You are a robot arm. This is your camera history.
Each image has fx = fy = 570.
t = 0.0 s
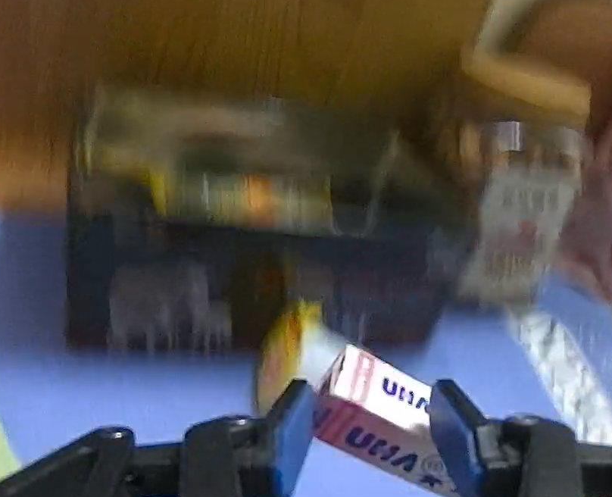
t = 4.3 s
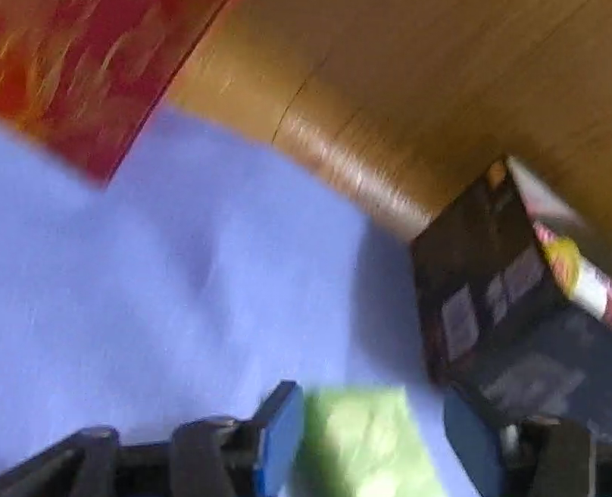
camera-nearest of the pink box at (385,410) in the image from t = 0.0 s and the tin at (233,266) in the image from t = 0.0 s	the pink box
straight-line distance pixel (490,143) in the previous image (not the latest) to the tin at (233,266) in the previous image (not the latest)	17 centimetres
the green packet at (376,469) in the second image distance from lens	18 centimetres
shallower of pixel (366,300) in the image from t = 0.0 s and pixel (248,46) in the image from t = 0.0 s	pixel (366,300) in the image from t = 0.0 s
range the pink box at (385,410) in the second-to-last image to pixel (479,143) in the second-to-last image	21 centimetres
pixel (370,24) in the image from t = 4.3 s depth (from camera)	29 centimetres
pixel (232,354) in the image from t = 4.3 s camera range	20 centimetres
